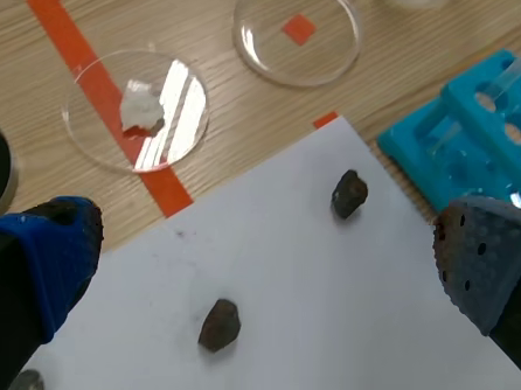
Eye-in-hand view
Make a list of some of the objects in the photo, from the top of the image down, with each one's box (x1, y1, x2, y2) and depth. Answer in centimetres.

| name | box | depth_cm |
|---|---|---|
| clear petri dish | [62, 49, 209, 173] | 29.1 |
| white chunk | [120, 79, 165, 131] | 27.8 |
| dark rock | [332, 169, 368, 220] | 26.7 |
| dark rock | [199, 299, 241, 353] | 23.6 |

